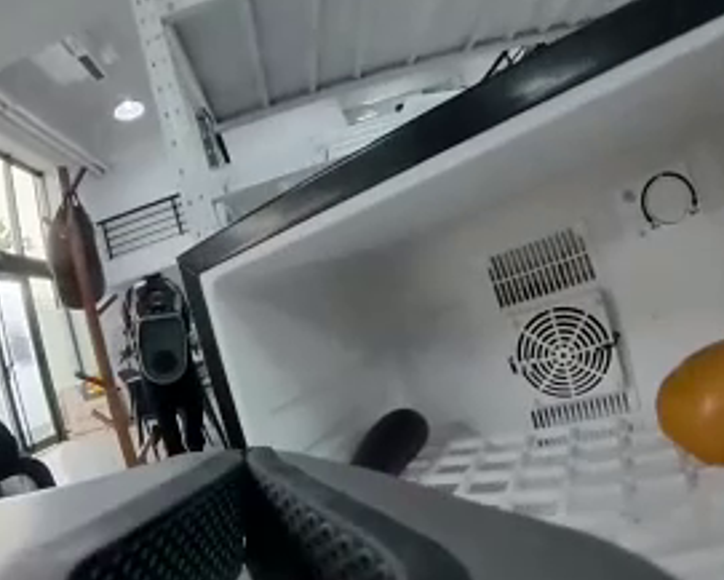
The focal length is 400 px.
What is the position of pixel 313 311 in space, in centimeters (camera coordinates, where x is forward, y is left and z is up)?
(35.0, 4.1, -1.9)

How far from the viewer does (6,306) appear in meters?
3.808

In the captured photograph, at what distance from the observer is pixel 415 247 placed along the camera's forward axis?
40.0cm

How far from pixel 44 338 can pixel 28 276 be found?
2.958ft

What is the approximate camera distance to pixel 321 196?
219 mm

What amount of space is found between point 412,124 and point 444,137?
1.7 centimetres

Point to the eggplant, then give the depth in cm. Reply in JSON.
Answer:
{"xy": [388, 442], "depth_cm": 33.4}

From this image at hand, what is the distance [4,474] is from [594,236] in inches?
41.44

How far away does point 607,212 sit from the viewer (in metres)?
0.330

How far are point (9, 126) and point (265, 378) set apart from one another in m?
6.205

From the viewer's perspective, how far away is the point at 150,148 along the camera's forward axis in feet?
18.855

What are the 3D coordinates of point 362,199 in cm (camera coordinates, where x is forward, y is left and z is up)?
(20.8, -0.1, 4.6)

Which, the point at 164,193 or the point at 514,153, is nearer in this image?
the point at 514,153

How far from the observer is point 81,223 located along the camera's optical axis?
32.98 inches

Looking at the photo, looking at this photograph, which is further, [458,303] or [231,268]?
[458,303]

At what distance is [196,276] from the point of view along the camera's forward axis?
0.278 m

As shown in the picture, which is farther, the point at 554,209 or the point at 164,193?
the point at 164,193

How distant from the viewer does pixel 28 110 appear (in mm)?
3804
